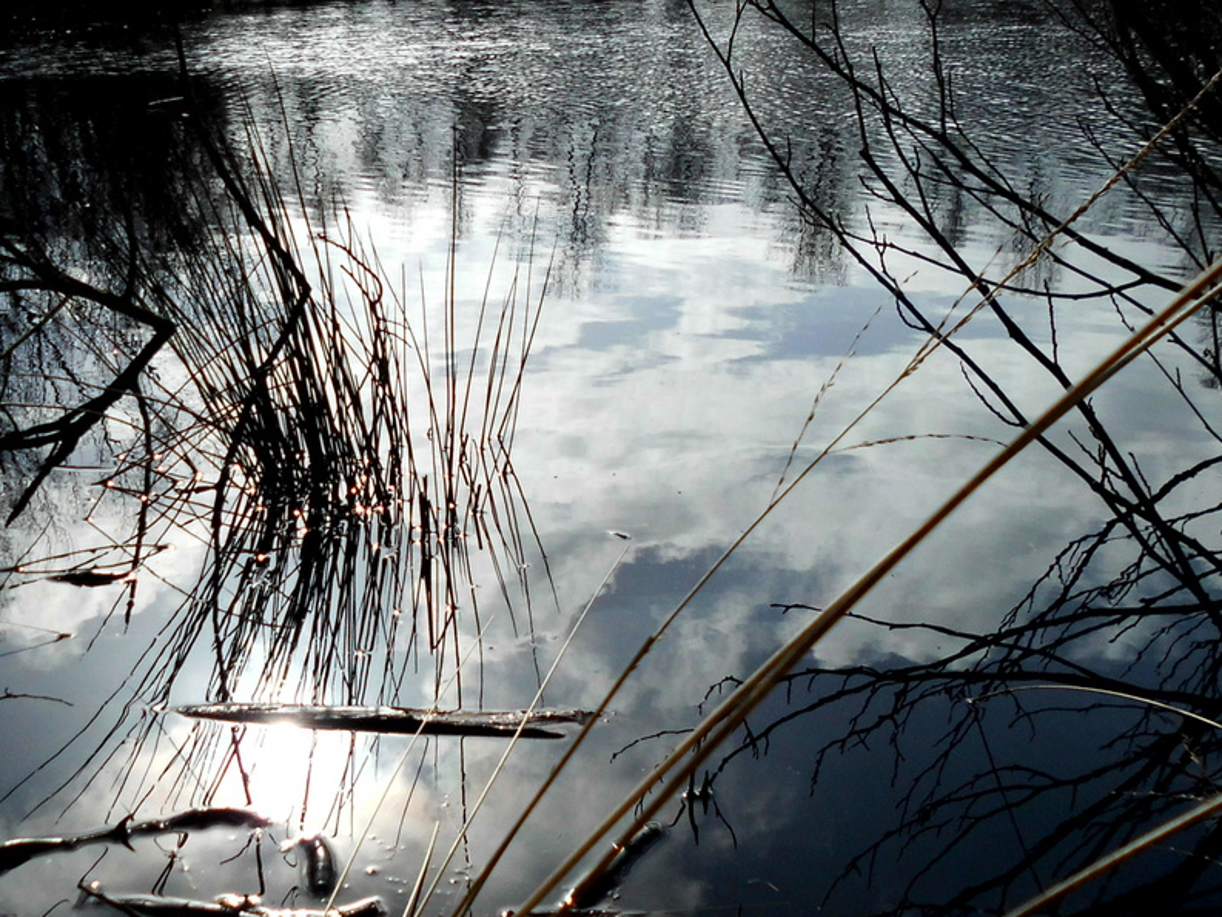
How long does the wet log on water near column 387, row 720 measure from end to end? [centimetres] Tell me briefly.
Maybe 72 cm.
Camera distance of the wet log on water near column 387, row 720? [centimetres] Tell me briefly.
Around 317 cm.
